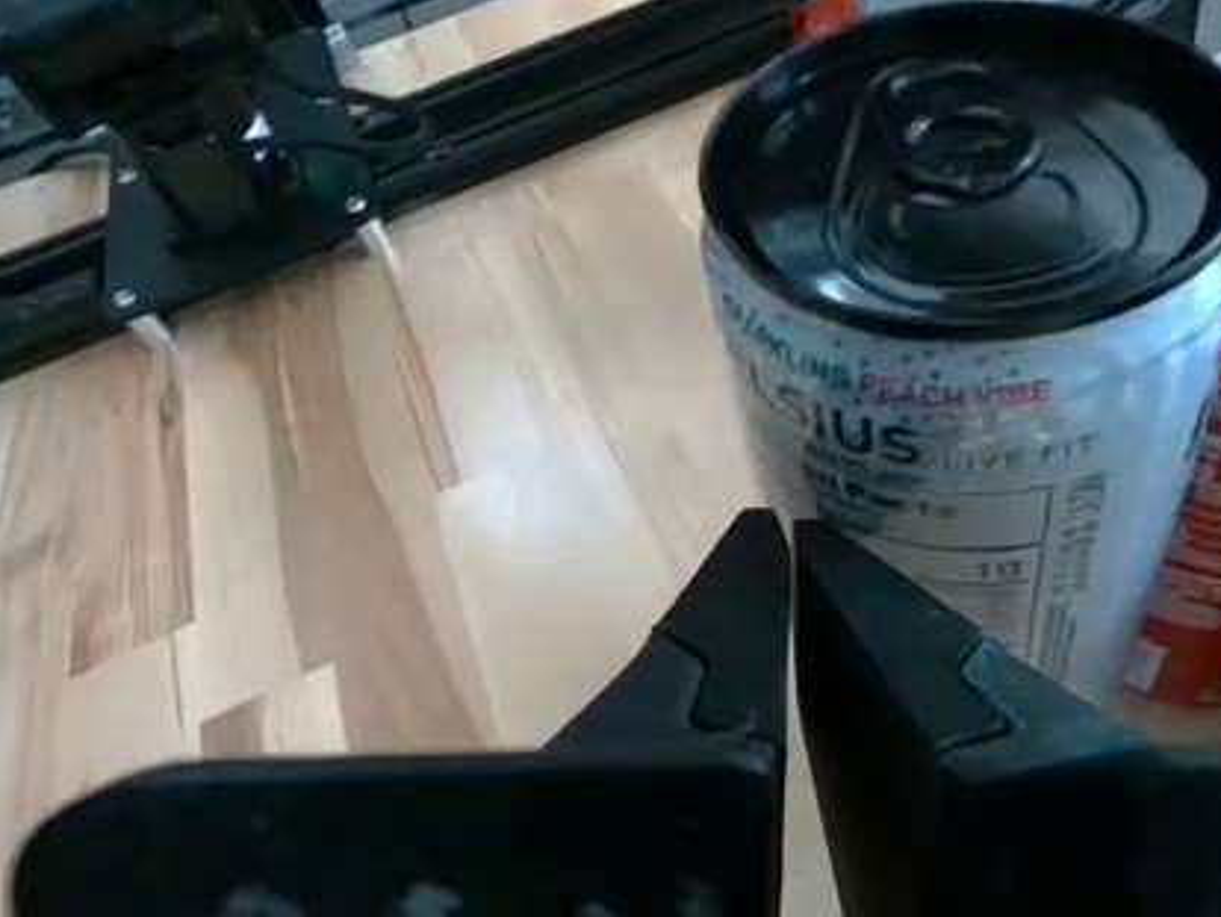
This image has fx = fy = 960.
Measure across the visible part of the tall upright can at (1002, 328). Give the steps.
True span ≈ 5.6 cm
Endpoints: (704, 235), (1214, 394)
Apparent span = √((1214 - 704)² + (394 - 235)²) = 534 px
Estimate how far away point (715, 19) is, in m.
0.508
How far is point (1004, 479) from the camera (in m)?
0.098
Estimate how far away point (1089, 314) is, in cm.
8.5
